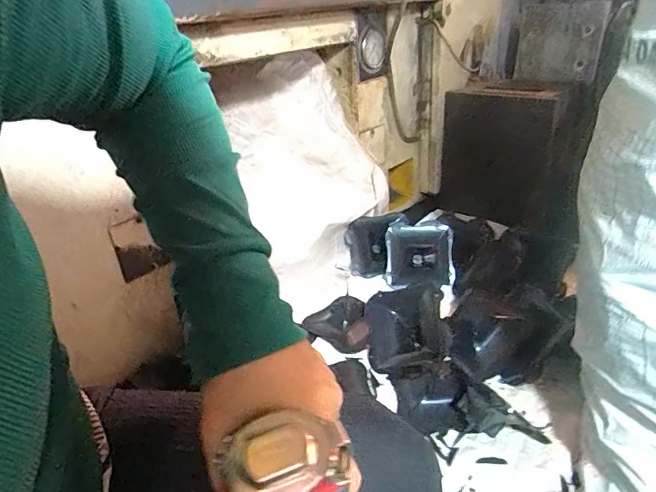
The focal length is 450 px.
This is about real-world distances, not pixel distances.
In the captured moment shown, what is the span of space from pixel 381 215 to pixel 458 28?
0.674 m

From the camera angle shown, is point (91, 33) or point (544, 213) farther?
point (544, 213)

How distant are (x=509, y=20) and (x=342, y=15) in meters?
0.754

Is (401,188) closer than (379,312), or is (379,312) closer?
(379,312)

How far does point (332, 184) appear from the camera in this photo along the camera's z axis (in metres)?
1.265

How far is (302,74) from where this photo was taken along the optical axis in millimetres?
1308

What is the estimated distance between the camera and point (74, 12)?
0.699 ft

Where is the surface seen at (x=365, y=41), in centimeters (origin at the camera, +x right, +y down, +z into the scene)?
(10.1, -54.9, 121.0)

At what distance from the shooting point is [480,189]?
4.947 ft

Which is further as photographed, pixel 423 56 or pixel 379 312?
pixel 423 56

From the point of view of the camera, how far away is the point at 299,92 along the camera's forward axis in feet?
4.373

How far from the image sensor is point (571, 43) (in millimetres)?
1454

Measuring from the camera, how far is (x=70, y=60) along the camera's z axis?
0.724 ft

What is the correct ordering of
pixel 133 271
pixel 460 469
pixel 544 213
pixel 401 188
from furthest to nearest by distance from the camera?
1. pixel 401 188
2. pixel 544 213
3. pixel 133 271
4. pixel 460 469

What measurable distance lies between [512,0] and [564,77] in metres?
0.323

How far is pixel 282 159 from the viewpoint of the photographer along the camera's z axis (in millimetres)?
1267

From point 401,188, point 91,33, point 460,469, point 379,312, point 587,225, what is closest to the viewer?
point 91,33

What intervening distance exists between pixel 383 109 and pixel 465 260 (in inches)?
20.05

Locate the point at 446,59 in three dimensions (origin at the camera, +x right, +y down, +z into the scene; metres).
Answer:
(0.381, -0.600, 1.447)

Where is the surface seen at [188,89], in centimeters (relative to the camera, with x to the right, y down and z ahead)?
(-9.7, -10.9, 31.3)

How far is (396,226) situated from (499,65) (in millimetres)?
754

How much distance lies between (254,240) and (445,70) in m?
1.366

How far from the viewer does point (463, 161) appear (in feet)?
4.963
